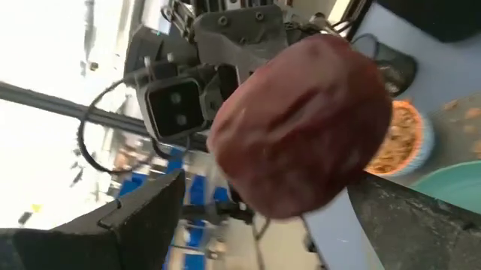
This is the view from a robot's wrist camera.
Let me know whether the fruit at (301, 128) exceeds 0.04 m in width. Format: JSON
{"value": true}
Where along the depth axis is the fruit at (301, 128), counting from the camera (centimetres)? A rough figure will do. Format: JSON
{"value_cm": 9}
